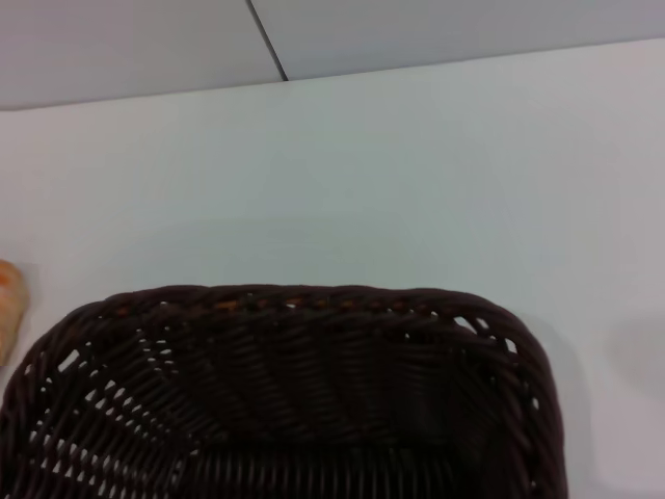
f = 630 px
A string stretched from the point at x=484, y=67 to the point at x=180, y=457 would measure 11 inches.
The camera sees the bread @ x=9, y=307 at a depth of 15 inches.
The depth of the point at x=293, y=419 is 12 inches.
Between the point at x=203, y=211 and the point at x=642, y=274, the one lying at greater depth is the point at x=203, y=211.
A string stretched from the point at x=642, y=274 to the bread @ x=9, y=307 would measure 14 inches.
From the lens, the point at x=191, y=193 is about 16 inches away.
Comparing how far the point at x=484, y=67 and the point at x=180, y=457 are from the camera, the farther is the point at x=484, y=67.
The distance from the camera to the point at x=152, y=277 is 15 inches.
